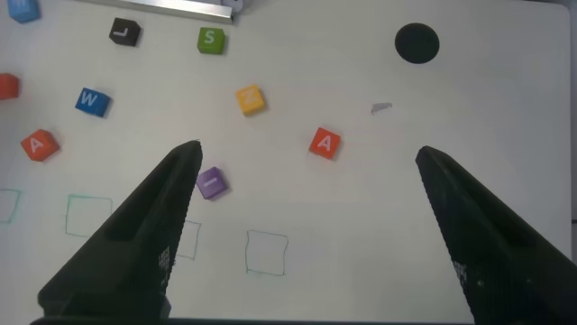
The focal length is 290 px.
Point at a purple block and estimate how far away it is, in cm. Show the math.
Position in the image: (211, 184)
Opposite edges: (199, 189), (222, 177)
Size in pixels = sqrt((222 - 199)^2 + (189 - 177)^2) = 26 px
Physical size: about 3.1 cm
Depth = focal length * physical size / size in pixels = 290 * 3.1 / 26 = 34.6 cm
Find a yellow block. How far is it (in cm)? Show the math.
Position in the image: (249, 97)
Opposite edges: (245, 87), (255, 112)
Size in pixels = sqrt((255 - 245)^2 + (112 - 87)^2) = 27 px
Physical size: about 3.4 cm
Depth = focal length * physical size / size in pixels = 290 * 3.4 / 27 = 36.5 cm
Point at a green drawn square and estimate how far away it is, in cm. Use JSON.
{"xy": [14, 192], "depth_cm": 37.3}
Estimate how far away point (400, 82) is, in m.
0.384
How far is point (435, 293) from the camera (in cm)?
34.4
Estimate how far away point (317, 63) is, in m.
0.390
